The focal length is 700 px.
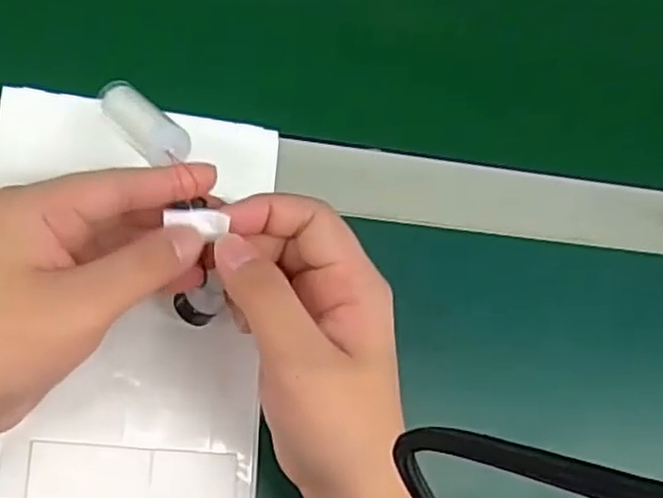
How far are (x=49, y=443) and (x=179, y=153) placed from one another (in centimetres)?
15.8

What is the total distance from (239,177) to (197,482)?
0.17m

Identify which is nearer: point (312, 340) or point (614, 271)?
point (312, 340)

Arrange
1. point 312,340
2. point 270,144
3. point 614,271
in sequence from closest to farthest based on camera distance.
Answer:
point 312,340 → point 270,144 → point 614,271

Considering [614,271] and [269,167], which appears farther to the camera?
[614,271]

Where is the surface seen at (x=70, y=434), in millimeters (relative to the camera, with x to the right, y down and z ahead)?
(-130, 93, 330)

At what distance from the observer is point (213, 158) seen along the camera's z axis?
15.31 inches

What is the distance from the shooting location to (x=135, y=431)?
340 mm

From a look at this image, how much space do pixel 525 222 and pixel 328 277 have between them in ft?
0.67

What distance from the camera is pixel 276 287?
293 mm

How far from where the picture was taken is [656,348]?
0.49m

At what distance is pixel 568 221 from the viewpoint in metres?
0.48

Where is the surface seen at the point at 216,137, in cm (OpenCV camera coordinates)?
(-6.5, -6.2, 38.9)

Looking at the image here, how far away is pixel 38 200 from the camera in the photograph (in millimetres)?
266

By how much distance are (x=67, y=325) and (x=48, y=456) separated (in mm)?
108

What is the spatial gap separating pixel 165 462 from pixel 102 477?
1.28 inches

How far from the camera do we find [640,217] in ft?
1.68

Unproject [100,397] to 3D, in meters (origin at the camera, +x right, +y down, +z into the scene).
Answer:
(-0.116, 0.075, 0.336)

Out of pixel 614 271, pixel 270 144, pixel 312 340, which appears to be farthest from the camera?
pixel 614 271

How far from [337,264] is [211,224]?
0.184 feet

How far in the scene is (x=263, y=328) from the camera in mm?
284

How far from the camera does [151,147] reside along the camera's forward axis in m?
0.30
